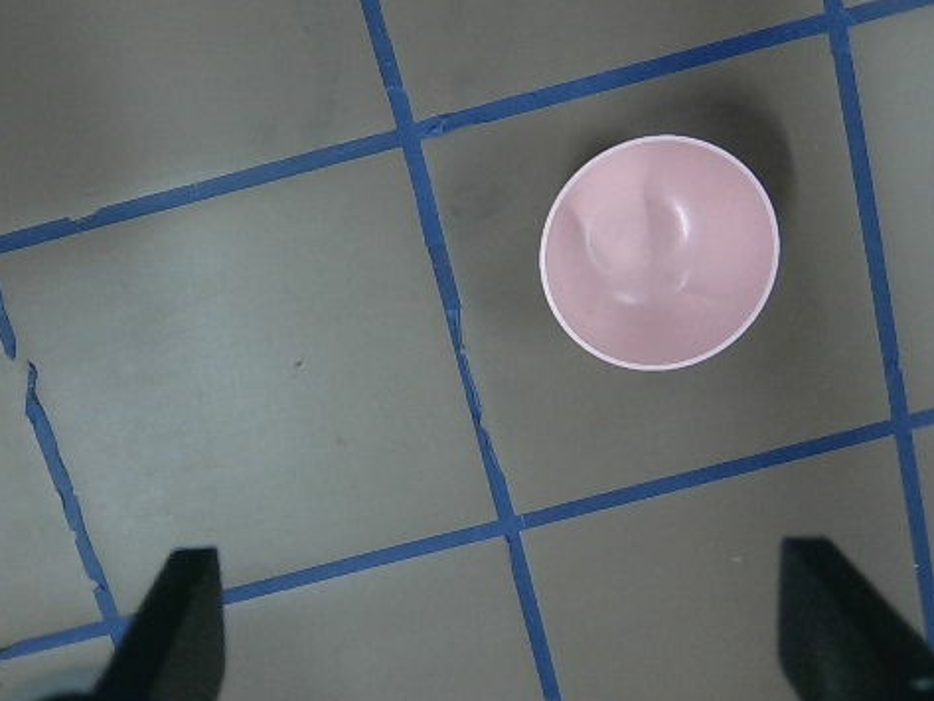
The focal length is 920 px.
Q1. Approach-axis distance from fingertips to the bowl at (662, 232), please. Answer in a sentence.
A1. The approach-axis offset between the TCP and the bowl at (662, 232) is 35.2 cm.

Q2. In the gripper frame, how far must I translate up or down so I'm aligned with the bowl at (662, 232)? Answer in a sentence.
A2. For the arm to point straight at the bowl at (662, 232), its up/down shift in the gripper's own frame is 2.2 cm up.

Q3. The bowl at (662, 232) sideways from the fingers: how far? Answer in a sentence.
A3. The left/right displacement of the bowl at (662, 232) relative to the tool tip is 11.5 cm right.

